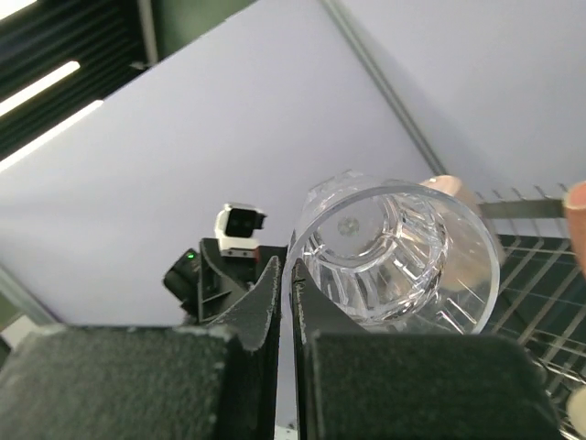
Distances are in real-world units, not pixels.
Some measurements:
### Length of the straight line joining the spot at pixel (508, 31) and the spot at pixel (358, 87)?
Around 0.377 metres.

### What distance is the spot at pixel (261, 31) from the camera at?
Around 0.867 metres.

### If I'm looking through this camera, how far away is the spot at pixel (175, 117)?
Around 0.801 metres.

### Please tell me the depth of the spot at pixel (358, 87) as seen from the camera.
Around 0.971 metres.

